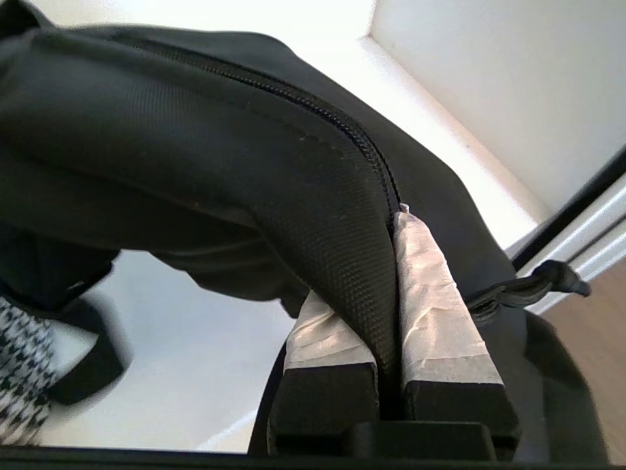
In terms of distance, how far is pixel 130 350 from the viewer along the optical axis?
18.59 inches

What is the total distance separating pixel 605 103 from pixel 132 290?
626mm

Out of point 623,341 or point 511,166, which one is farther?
point 623,341

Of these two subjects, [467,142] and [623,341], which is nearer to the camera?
[467,142]

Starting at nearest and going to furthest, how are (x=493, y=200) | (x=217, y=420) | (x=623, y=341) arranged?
(x=217, y=420)
(x=493, y=200)
(x=623, y=341)

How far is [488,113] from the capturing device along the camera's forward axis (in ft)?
2.250

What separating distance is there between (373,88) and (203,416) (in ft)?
2.053

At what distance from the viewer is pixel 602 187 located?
55.8cm

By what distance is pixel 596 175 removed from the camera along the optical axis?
0.560m

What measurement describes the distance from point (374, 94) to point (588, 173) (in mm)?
384

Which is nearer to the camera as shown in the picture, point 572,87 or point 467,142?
point 572,87

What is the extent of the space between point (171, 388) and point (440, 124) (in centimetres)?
60.4

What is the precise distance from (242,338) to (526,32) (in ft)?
1.814

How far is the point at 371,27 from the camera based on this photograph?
2.704 feet

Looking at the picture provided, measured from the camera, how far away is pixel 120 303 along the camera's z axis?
505mm

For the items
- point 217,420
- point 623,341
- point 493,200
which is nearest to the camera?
point 217,420

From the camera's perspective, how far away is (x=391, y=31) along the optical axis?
818 millimetres

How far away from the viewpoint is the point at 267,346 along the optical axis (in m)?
0.485

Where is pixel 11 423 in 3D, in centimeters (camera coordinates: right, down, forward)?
(-24.4, 15.3, 35.2)

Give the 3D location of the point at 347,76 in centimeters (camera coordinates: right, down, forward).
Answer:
(6.7, -30.3, 81.3)

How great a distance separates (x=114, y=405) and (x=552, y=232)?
2.111 feet

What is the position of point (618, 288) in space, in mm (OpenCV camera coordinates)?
(929, 164, 1233)

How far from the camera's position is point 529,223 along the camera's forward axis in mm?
631
